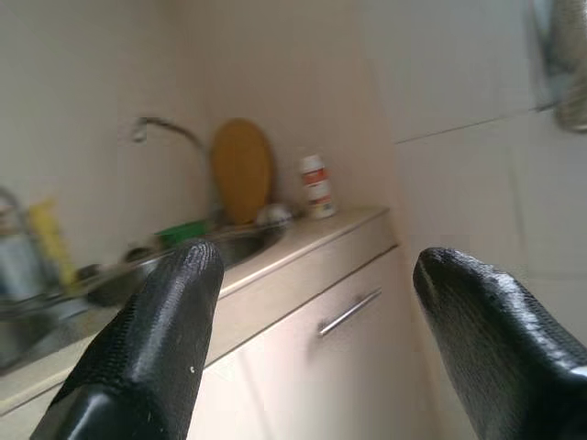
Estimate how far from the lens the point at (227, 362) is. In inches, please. Roughly 18.6 in
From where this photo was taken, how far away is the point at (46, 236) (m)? Roughly 0.810 m
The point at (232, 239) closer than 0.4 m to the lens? No
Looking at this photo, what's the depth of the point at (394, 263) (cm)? Roughly 70.6 cm
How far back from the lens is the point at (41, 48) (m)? Roughly 0.843 m
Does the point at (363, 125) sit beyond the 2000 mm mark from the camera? No
